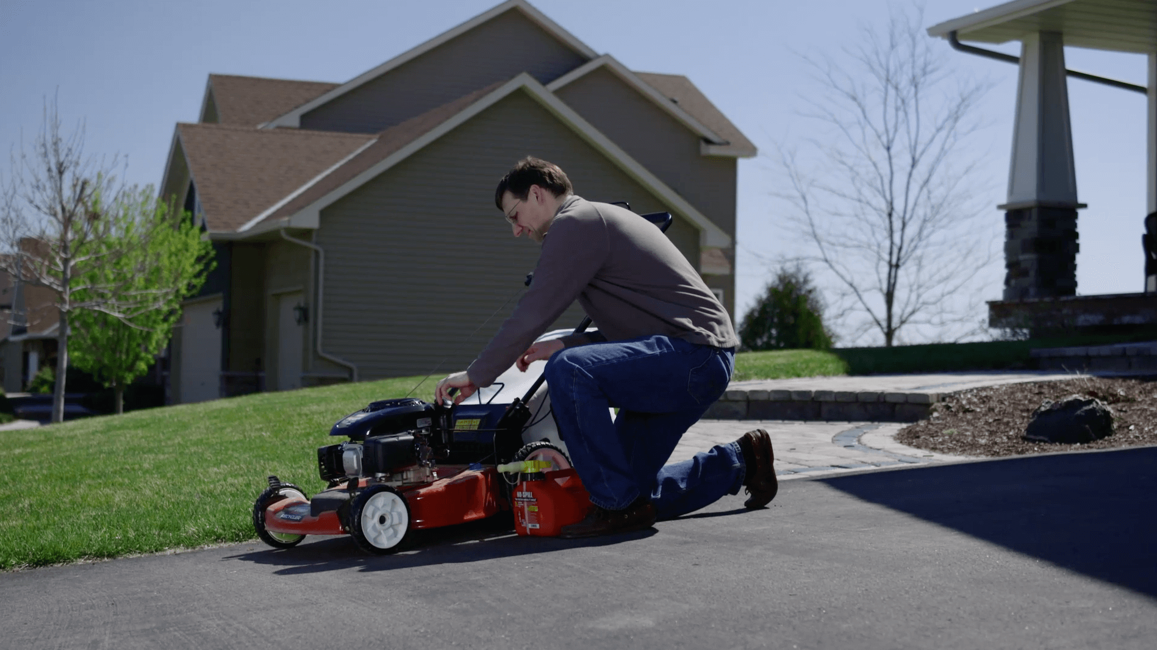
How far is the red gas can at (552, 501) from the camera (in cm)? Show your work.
Endpoints: (512, 503), (593, 504)
Actual size ~ 33.3 cm
Size in the image = sqrt((593 - 512)**2 + (504 - 503)**2) = 81 px
Focal length ~ 1200 px
Distance = focal length * actual size / size in the image = 1200 * 33.3 / 81 = 493.3 cm
